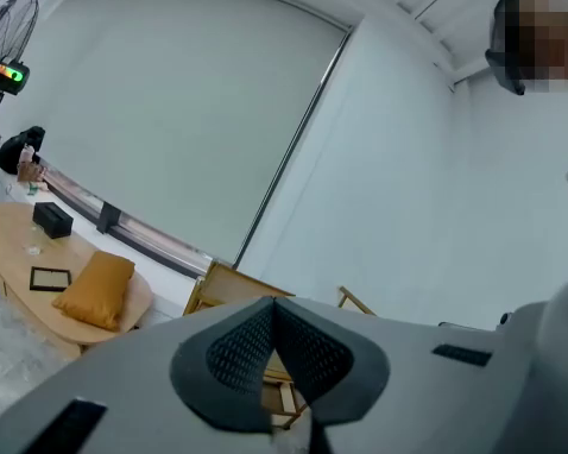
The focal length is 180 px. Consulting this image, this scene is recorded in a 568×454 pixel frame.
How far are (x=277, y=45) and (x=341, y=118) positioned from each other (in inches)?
26.60

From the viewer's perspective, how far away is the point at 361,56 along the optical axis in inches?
30.03

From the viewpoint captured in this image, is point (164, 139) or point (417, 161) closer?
point (164, 139)

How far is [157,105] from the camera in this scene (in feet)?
2.400

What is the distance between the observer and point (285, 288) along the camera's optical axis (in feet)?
2.880

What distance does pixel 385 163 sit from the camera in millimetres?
891

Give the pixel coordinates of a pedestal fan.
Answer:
[0,42]

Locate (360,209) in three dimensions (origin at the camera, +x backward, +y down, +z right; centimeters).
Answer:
(-89.5, -8.5, 39.9)

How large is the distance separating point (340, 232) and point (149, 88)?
1.356 metres

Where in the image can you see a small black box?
[54,218]

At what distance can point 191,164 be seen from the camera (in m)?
0.842

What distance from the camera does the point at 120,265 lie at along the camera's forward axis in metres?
0.535

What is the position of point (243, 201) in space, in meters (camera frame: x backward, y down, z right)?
(-0.938, -0.136, -0.220)

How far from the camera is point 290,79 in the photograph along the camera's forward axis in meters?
0.871

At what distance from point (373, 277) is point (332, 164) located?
2.223 ft

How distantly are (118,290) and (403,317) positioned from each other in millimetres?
1513

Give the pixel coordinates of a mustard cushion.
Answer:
[93,288]

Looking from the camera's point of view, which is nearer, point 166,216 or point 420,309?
point 166,216

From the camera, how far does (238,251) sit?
0.980 m
